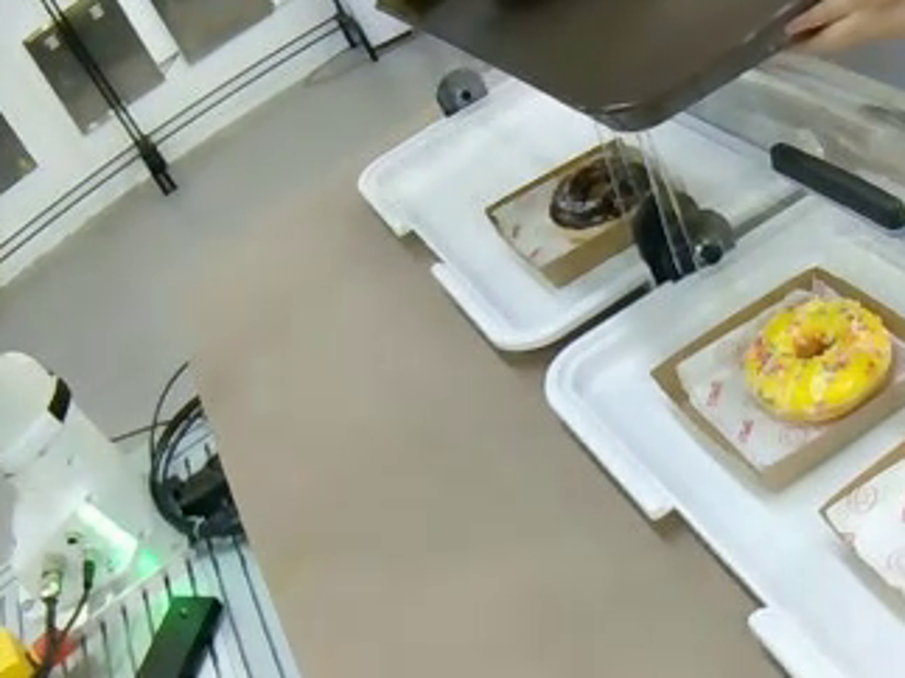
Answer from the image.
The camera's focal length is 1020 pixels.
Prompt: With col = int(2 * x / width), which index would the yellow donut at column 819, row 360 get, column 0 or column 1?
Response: column 1

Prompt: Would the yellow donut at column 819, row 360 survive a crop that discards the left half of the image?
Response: yes

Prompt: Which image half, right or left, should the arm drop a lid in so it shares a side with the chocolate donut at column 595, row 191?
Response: right

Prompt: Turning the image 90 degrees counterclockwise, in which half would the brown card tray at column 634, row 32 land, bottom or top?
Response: top

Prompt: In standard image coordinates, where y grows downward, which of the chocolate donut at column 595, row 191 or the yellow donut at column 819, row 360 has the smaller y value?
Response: the chocolate donut

